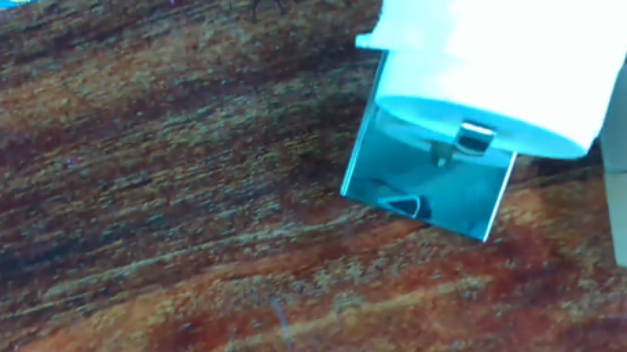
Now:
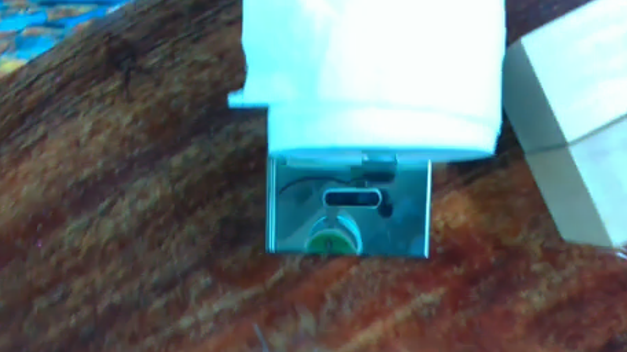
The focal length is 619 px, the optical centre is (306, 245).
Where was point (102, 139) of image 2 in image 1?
[218, 49]
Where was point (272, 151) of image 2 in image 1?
[378, 98]
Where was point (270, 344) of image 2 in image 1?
[314, 280]
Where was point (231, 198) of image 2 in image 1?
[319, 137]
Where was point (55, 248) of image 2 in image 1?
[148, 137]
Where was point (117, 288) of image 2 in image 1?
[193, 188]
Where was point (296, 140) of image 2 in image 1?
[409, 89]
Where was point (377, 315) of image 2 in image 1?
[421, 283]
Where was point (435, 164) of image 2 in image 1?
[520, 157]
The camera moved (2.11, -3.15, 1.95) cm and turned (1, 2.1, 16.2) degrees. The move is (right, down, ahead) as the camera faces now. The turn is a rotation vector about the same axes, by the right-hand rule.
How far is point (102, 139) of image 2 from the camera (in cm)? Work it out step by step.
In image 1: (218, 49)
Lens distortion: small
Without the rotation = (218, 49) rotated by (-1, -2.1, -16.2) degrees = (146, 95)
Parallax in x = 146 − 102 = 44 px
Pixels from centre = 146 − 306 = -160 px
Depth = (focal length × move right − pixels from centre × move ahead) ÷ parallax = (619 × 2.11 − (-160) × 1.95) ÷ 44 = (1306.09 − (-312)) ÷ 44 = 1618.09 ÷ 44 = 36.8 cm
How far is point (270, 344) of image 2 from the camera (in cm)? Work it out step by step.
In image 1: (314, 280)
Lens distortion: small
Without the rotation = (314, 280) rotated by (-1, -2.1, -16.2) degrees = (303, 290)
Parallax in y = 290 − 344 = -54 px
Pixels from centre = 290 − 245 = 45 px
Depth = (focal length × move down − pixels from centre × move ahead) ÷ parallax = (619 × (-3.15) − 45 × 1.95) ÷ (-54) = (-1949.85 − 87.75) ÷ (-54) = -2037.6 ÷ (-54) = 37.7 cm
